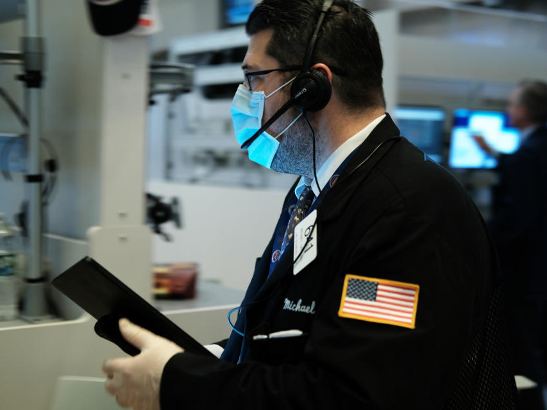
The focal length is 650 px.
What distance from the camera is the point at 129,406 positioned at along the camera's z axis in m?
1.10

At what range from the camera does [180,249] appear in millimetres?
4652

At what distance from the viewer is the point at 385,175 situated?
41.7 inches

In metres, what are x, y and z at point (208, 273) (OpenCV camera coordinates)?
(-0.43, 0.45, 4.30)

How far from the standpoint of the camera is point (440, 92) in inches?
186

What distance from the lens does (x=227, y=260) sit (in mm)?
4191

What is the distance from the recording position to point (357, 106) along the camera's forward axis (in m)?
1.18

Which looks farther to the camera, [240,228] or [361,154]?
[240,228]

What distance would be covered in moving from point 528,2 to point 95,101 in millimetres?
6611

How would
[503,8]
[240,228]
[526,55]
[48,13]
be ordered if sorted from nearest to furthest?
1. [48,13]
2. [240,228]
3. [526,55]
4. [503,8]

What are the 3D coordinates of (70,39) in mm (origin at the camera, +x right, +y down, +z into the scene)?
(-606, -496, 1946)

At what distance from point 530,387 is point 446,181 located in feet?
3.69

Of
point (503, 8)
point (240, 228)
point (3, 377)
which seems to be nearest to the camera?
point (3, 377)

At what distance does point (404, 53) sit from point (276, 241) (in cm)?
302

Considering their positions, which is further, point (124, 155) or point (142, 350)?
point (124, 155)

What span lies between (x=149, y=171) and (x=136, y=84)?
398 cm

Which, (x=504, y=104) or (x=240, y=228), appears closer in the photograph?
(x=240, y=228)

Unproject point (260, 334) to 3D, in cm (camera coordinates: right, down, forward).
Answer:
(-2, 21, 106)

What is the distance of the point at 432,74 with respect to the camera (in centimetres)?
430

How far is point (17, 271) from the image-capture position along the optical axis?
1.86 m

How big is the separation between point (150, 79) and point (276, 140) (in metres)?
0.94

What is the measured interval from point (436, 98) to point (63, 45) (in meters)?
3.35

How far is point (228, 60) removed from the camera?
183 inches
